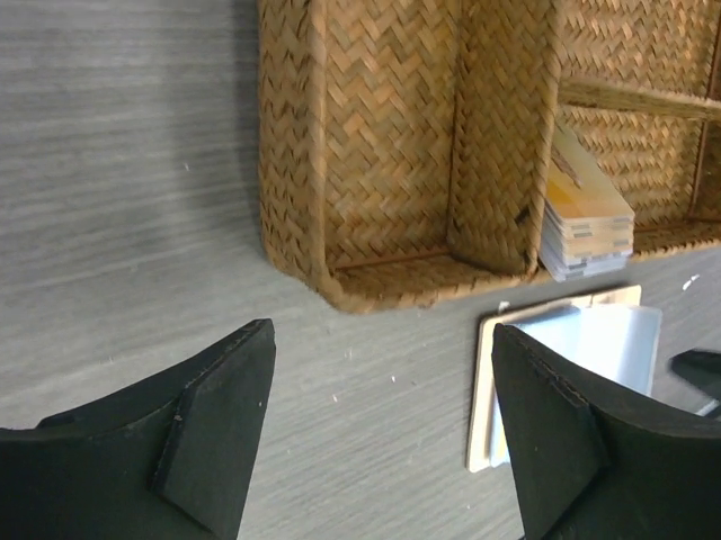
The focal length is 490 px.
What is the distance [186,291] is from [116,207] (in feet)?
0.132

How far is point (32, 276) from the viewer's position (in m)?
0.170

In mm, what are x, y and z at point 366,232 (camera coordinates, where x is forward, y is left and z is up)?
(231, -3, 18)

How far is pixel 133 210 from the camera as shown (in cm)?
18.0

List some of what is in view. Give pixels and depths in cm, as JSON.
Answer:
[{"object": "bench", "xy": [82, 170], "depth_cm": 17.0}]

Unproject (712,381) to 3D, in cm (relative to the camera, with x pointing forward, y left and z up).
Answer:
(13.8, -10.6, -3.4)

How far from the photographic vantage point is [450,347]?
27.5 centimetres

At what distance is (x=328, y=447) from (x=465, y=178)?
5.96 inches

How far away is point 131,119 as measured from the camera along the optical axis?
0.174m

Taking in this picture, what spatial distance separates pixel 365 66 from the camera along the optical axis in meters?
0.212

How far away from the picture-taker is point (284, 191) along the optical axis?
168 mm

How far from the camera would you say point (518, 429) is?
116mm

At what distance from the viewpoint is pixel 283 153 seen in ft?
0.538

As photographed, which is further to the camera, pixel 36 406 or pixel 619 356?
pixel 619 356

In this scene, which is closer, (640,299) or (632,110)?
(632,110)

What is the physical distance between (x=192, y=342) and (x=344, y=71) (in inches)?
5.11

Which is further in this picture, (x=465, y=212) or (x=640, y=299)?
(x=640, y=299)

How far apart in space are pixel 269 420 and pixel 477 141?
16.2 cm
